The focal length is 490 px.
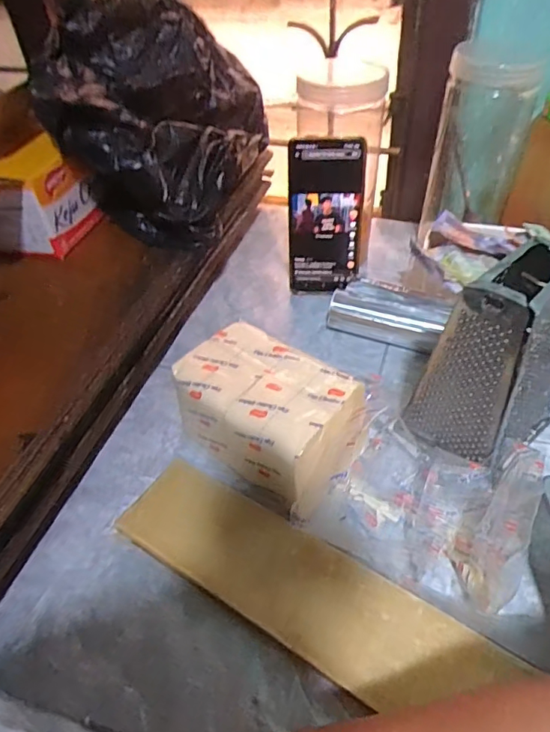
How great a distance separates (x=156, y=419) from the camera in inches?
17.99

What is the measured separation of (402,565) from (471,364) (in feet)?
0.493

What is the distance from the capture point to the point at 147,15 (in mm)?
501

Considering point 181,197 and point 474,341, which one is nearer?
point 474,341

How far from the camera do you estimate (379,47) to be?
2.004ft

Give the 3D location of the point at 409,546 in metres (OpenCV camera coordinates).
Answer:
(0.099, 0.133, 0.360)

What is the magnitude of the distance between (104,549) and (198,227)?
0.310 m

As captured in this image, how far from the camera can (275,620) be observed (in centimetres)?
32.0

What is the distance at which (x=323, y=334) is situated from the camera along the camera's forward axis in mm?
524

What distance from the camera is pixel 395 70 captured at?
63.2 cm

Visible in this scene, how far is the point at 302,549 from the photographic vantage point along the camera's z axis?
34.4 cm

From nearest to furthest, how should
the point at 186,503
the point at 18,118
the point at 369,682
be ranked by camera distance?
the point at 369,682 < the point at 186,503 < the point at 18,118

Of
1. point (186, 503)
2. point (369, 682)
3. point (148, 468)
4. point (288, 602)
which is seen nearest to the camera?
point (369, 682)

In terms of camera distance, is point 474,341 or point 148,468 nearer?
point 474,341

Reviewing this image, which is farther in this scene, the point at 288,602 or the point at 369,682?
the point at 288,602

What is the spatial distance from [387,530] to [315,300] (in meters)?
0.282

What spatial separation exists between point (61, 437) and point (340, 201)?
1.137 ft

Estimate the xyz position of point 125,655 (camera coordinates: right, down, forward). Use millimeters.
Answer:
(-97, 188, 318)

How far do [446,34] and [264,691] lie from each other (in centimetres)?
63.1

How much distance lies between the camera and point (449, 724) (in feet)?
0.702

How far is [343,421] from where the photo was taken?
1.196ft

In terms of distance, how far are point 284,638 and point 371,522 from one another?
0.347ft

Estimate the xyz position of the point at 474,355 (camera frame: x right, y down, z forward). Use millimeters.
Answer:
(136, -7, 334)
